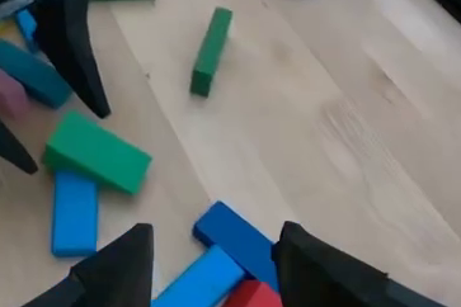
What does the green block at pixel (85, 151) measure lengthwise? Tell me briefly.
6.0 centimeters.
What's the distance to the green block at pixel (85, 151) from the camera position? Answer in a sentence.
I'd say 24.6 centimeters.
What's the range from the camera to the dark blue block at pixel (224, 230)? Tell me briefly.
Close to 24.3 centimeters.
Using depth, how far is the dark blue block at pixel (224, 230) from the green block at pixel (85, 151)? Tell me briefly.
~9.5 centimeters
